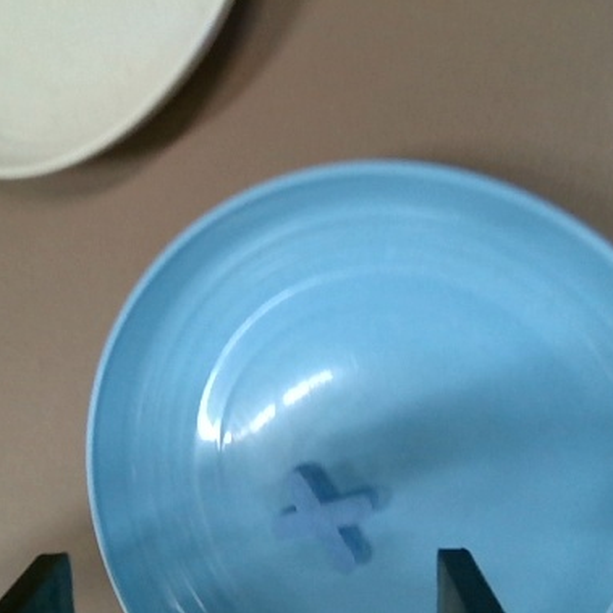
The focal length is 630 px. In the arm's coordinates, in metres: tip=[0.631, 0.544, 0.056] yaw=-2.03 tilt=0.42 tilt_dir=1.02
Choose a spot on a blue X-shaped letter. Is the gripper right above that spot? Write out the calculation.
Blue X-shaped letter: pixel (327, 518)
Spot straight below the gripper: (324, 499)
Offset right in the picture ≈ 0.001 m
Offset up in the picture ≈ -0.006 m
Picture right, in the arm's axes = (cos(yaw), sin(yaw)) = (cos(-2.03), sin(-2.03)) = (-0.443, -0.896)
Picture up, in the arm's axes = (-sin(yaw), cos(yaw)) = (0.896, -0.443)
Move = offset right × picture right + offset up × picture up = 0.001 × (-0.443, -0.896) + (-0.006) × (0.896, -0.443) = (-0.006, 0.002) m
Target = tip + move = (0.631, 0.544) + (-0.006, 0.002) = (0.625, 0.546) m
Distance to move = √((-0.006)² + 0.002²) = 0.006 m
Lined up (within 0.02 m)? 0.006 < 0.02, so yes
